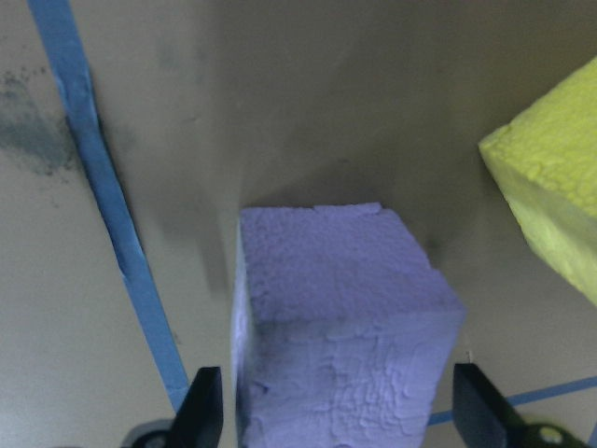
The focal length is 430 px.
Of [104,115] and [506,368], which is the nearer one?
[104,115]

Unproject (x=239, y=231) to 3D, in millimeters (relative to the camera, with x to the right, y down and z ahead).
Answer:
(-22, 4, 149)

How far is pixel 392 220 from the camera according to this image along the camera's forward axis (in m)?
0.148

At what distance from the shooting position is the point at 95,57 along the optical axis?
0.120 meters

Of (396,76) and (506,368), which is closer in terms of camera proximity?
(396,76)

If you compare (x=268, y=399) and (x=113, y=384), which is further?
(x=113, y=384)

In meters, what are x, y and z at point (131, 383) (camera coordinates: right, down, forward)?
(-0.073, 0.068, 0.182)

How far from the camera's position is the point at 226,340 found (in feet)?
0.589

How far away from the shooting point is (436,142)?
0.496ft

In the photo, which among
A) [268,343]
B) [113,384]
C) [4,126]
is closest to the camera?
[268,343]

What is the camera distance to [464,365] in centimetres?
14.3

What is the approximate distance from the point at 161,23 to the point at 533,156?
116 millimetres

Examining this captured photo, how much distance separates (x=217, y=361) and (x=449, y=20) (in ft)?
0.510

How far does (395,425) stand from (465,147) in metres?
0.096

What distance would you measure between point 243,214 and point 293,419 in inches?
2.59

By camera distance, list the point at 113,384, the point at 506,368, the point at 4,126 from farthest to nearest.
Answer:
the point at 506,368 > the point at 113,384 > the point at 4,126

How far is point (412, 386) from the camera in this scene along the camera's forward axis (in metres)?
0.122

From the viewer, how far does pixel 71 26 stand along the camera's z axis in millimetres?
115

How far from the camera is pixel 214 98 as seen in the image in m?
0.131

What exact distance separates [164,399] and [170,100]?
133 millimetres

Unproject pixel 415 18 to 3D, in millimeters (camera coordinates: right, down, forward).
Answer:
(34, -61, 129)

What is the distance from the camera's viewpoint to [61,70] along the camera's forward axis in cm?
12.0
